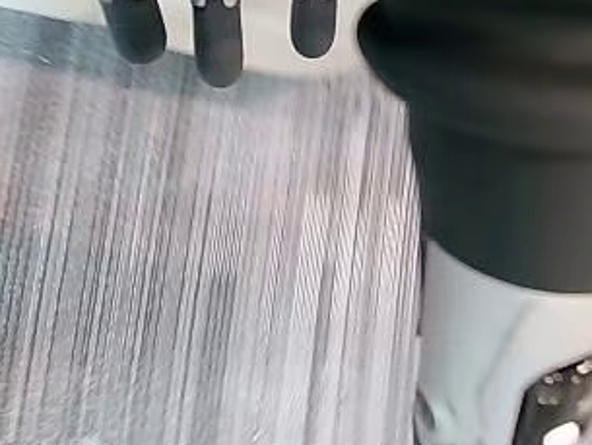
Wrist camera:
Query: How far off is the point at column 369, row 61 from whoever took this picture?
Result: The depth is 8.4 cm.
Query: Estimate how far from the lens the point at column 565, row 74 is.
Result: It's about 7.1 cm away.
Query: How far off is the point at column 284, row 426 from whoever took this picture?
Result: About 66.1 cm from the camera.
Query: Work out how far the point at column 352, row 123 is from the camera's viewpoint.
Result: Maybe 67.2 cm.
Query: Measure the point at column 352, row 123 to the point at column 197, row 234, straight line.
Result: It's about 21.9 cm.
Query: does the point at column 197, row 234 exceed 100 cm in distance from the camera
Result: Nope.
